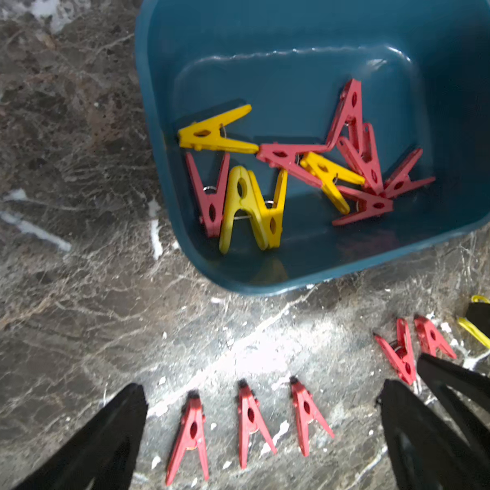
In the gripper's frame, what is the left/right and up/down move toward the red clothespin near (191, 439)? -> left 4.9 centimetres; down 12.1 centimetres
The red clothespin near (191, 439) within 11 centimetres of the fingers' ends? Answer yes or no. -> no
